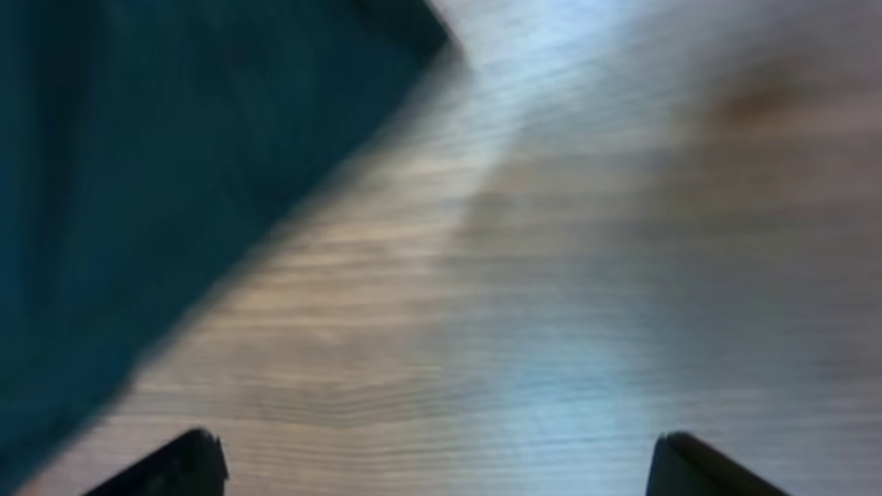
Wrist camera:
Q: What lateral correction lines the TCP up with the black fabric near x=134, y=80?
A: Just about 102 mm to the left.
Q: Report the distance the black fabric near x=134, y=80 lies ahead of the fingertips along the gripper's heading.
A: Around 126 mm to go.
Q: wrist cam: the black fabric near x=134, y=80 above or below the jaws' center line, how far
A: Estimate: 43 mm up.
